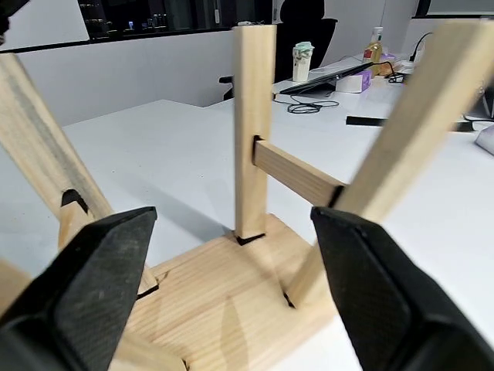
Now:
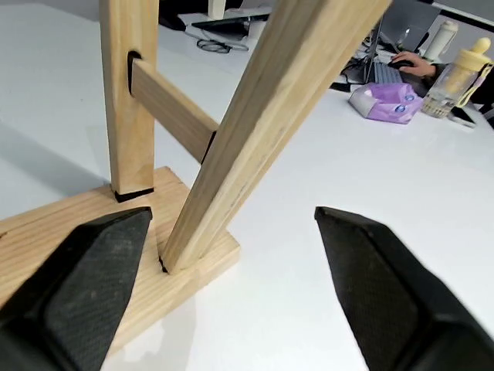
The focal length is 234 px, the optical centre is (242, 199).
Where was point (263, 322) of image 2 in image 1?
out of view
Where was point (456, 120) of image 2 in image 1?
out of view
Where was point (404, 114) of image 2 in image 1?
out of view
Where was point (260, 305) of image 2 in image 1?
out of view
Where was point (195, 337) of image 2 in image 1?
out of view
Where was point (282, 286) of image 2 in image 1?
out of view
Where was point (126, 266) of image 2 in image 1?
on the gripper
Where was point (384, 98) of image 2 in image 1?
out of view
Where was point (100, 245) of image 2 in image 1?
on the gripper
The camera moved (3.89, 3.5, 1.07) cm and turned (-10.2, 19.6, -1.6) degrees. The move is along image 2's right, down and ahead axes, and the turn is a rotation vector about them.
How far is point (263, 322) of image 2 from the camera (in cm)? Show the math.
Match in image 1: out of view, so can't triangulate
Estimated depth ≈ 19.1 cm
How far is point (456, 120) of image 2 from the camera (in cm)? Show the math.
Match in image 1: out of view, so can't triangulate
Estimated depth ≈ 63.0 cm
